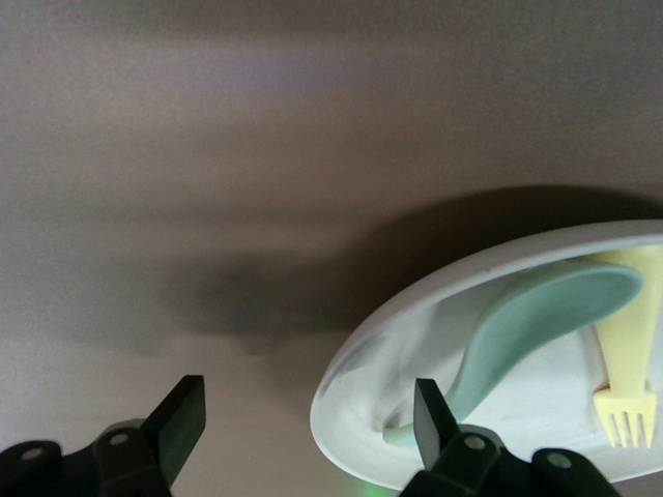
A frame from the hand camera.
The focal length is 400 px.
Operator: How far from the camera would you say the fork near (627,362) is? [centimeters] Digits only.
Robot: 16.6
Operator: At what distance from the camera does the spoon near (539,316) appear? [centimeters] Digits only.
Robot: 13.5
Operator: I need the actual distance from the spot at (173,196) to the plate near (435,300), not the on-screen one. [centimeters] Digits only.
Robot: 8.2
